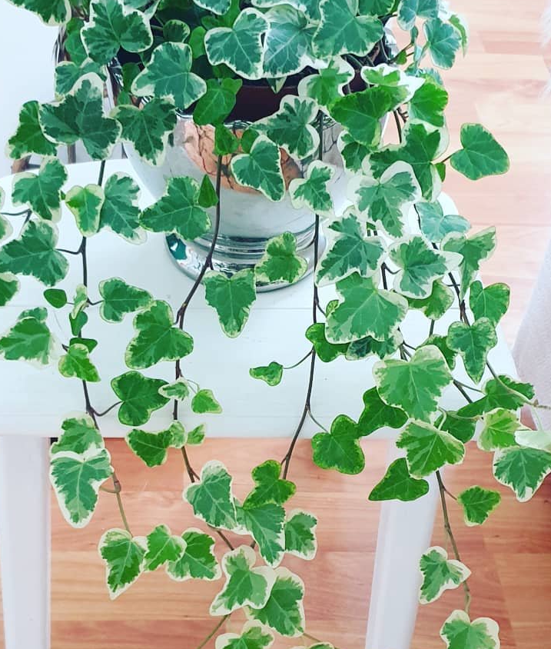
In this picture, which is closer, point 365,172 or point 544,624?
point 365,172

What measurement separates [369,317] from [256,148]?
0.32ft

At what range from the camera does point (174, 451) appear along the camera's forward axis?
3.71 ft

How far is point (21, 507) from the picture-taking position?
0.70 meters

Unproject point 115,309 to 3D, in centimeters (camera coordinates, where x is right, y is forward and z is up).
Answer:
(-8, 53, 1)

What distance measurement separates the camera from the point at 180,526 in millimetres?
1045

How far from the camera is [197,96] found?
1.56 feet

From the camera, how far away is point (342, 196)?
638 millimetres

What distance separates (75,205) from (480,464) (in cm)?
75

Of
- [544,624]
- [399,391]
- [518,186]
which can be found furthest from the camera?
[518,186]

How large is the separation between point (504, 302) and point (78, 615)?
1.98ft

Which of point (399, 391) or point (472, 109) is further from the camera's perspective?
point (472, 109)

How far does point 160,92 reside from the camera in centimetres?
47

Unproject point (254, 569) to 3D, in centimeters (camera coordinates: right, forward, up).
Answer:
(-1, 55, -13)

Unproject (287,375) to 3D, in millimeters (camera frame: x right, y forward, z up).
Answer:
(7, 631, -31)

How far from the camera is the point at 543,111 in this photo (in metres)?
1.61

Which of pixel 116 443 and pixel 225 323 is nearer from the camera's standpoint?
pixel 225 323

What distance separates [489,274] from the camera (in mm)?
1310

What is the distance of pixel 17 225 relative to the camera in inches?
28.3

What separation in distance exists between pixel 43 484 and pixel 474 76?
1189mm

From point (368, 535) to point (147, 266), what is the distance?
1.60 ft

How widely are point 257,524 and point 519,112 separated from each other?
47.5 inches

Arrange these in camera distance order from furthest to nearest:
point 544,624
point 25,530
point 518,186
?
point 518,186 > point 544,624 > point 25,530
